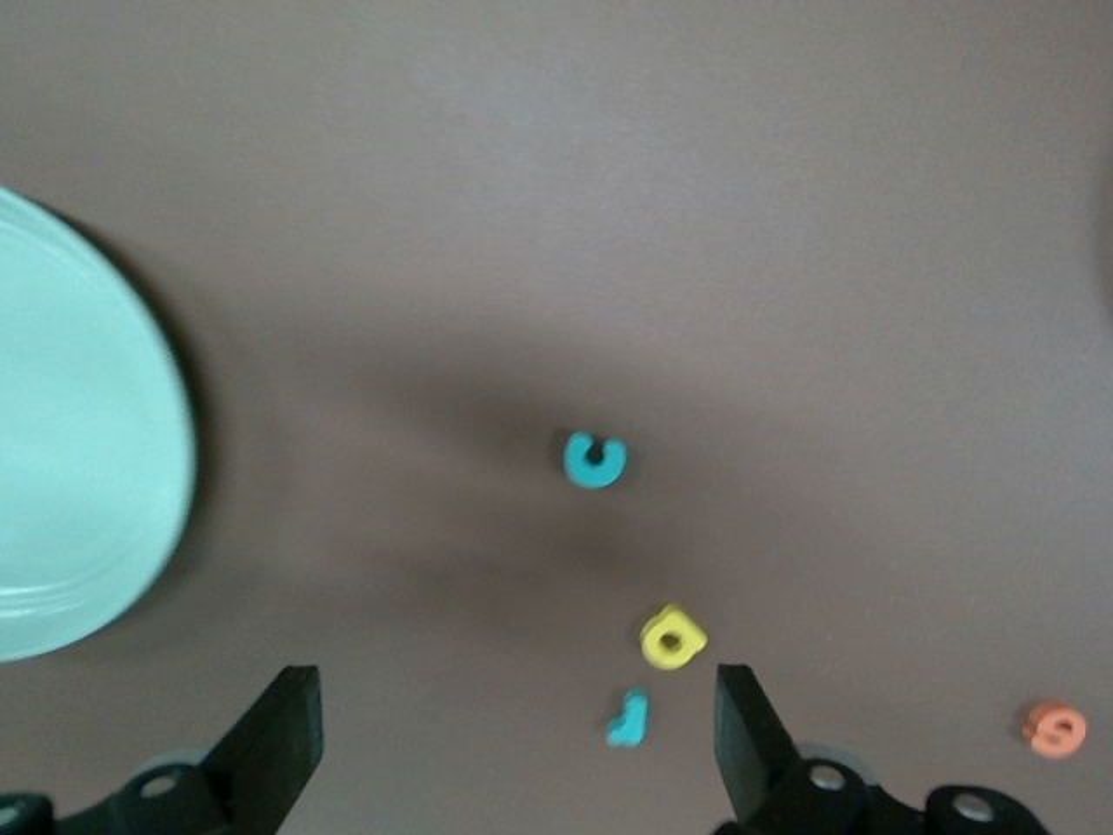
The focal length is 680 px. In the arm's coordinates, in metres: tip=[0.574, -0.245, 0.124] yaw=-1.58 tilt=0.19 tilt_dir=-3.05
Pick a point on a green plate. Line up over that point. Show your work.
Green plate: at (98, 451)
Spot straight below the gripper: (531, 484)
Gap right in the image ≈ -0.181 m
Gap up in the image ≈ 0.021 m
Image right, in the arm's axes = (cos(yaw), sin(yaw)) = (cos(-1.58), sin(-1.58)) = (-0.009, -1.000)
Image up, in the arm's axes = (-sin(yaw), cos(yaw)) = (1.000, -0.009)
Move = gap right × image right + gap up × image up = -0.181 × (-0.009, -1.000) + 0.021 × (1.000, -0.009) = (0.023, 0.181) m
Target = tip + move = (0.574, -0.245) + (0.023, 0.181) = (0.597, -0.064) m
Distance to move = √(0.023² + 0.181²) = 0.182 m
Already lined up (within 0.02 m)? 0.182 ≥ 0.02, so no
